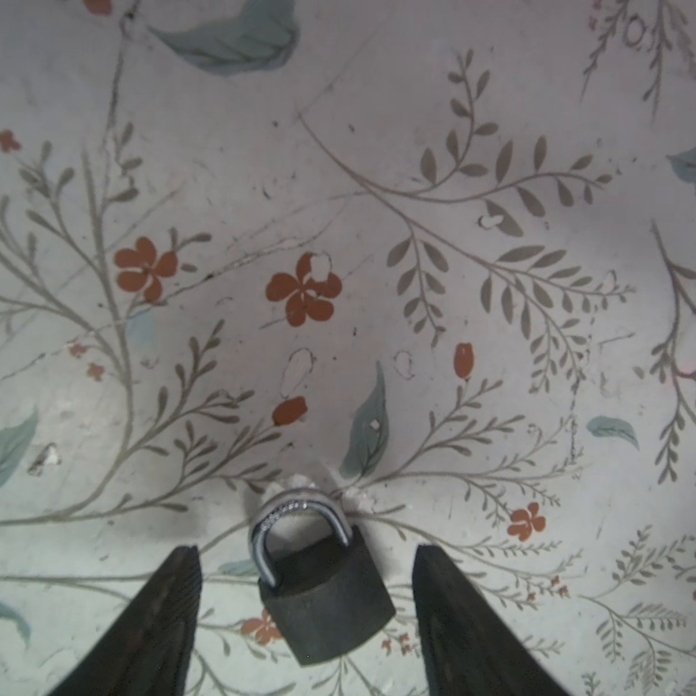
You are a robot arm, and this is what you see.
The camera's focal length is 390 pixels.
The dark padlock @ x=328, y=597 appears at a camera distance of 0.10 m.
